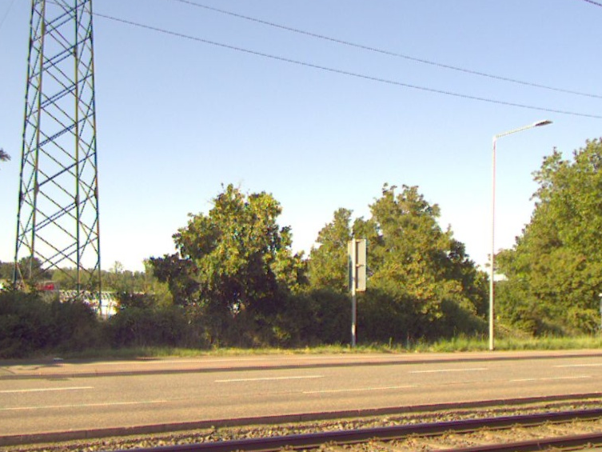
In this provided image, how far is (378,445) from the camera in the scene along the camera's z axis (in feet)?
29.8

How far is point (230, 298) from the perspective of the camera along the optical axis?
2902 centimetres

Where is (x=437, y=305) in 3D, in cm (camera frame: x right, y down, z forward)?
(609, 350, 3693)

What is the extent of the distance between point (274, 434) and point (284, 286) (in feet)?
59.5

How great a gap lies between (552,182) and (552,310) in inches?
891

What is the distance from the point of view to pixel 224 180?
28594mm

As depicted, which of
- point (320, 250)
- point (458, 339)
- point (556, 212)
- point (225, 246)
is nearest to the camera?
point (225, 246)

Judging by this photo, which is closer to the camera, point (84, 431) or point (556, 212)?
point (84, 431)

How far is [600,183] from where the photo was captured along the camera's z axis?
67000 mm

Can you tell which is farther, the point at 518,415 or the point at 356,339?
the point at 356,339

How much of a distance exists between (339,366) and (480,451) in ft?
36.0

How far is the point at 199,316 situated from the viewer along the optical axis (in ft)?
88.4

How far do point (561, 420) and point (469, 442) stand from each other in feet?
11.5

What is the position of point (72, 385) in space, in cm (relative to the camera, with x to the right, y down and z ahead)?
(-428, 285, 1414)

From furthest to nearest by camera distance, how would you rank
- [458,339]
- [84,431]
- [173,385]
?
[458,339] → [173,385] → [84,431]

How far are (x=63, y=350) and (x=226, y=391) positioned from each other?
9.96m

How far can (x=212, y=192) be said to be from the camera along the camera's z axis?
89.6 ft

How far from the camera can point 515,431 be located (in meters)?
10.4

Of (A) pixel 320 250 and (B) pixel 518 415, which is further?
(A) pixel 320 250

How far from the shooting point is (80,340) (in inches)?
892

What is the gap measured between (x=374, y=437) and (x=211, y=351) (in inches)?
559

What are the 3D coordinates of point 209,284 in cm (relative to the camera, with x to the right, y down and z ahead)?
(-329, 200, 2800)

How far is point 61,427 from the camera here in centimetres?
824
